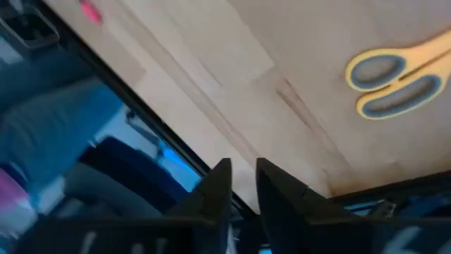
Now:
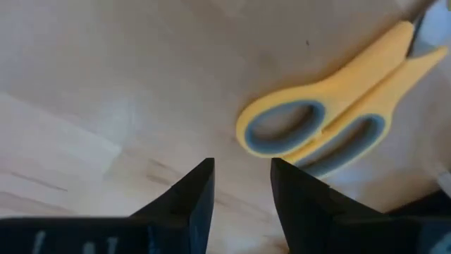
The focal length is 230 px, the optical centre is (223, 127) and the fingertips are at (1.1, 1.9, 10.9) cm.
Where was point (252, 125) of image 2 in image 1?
[357, 67]
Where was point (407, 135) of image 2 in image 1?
out of view
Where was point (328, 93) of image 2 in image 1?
[410, 56]
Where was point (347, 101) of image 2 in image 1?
[419, 62]
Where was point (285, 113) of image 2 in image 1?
[380, 63]
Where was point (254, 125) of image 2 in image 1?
[359, 67]
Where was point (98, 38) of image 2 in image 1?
out of view
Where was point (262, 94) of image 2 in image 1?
[371, 49]
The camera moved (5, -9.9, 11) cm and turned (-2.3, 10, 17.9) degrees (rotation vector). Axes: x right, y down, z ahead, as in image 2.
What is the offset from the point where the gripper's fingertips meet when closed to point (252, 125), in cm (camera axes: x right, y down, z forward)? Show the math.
In image 1: (357, 67)
Lens distortion: small
Corrected for the turn = (357, 67) rotated by (2.3, -10, -17.9) degrees = (286, 32)
Parallax in y = 32 - 125 = -93 px
Pixels from centre = 32 - 127 = -95 px
Depth = (focal length * move down - pixels from centre * move ahead) / parallax = (230 * (-9.9) - (-95) * 11) / (-93) = (-2277 - (-1045)) / (-93) = -1232 / (-93) = 13.2 cm
Right of the camera = (x - centre x) * depth / focal length = (252 - 223) * 13.2 / 230 = 1.7 cm
Down from the camera = (y - centre y) * depth / focal length = (125 - 127) * 13.2 / 230 = -0.1 cm
Offset = (right, down, depth) - fingertips = (1.7, -0.1, 13.2) - (1.1, 1.9, 10.9) = (0.6, -2.0, 2.3) cm
Is that point where the fingertips would close? no
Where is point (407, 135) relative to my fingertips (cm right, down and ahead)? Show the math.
In image 1: out of view, so can't triangulate
Estimated depth ≈ 13.5 cm
Right of the camera ≈ 11.0 cm
Down from the camera ≈ 0.5 cm
Offset = (right, down, depth) - fingertips = (11.0, 0.5, 13.5) - (1.1, 1.9, 10.9) = (9.9, -1.4, 2.6) cm
Is that point where the fingertips would close? no
